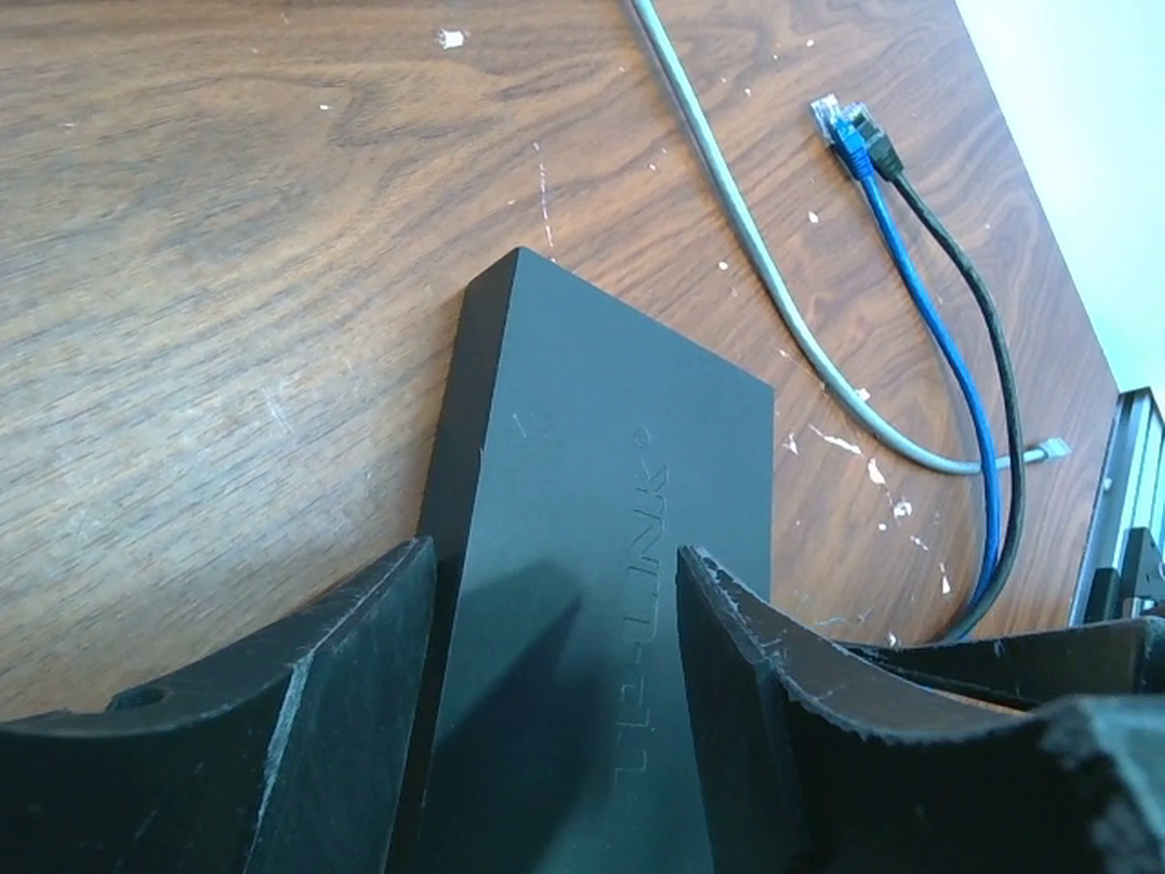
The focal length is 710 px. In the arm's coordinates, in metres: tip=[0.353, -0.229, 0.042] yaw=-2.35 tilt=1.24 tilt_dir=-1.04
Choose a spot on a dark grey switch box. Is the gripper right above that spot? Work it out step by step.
Dark grey switch box: pixel (601, 445)
Spot straight below the gripper: (537, 563)
Offset right in the image: about 0.017 m
Offset up in the image: about 0.030 m
Image right, in the arm's axes = (cos(yaw), sin(yaw)) = (cos(-2.35), sin(-2.35)) = (-0.703, -0.711)
Image up, in the arm's axes = (-sin(yaw), cos(yaw)) = (0.711, -0.703)
Move = offset right * image right + offset up * image up = 0.017 * (-0.703, -0.711) + 0.030 * (0.711, -0.703) = (0.009, -0.033) m
New position = tip + move = (0.353, -0.229) + (0.009, -0.033) = (0.362, -0.262) m
Length of the move = sqrt(0.009^2 + (-0.033)^2) = 0.034 m
Lined up (within 0.02 m)? 0.034 >= 0.02, so no
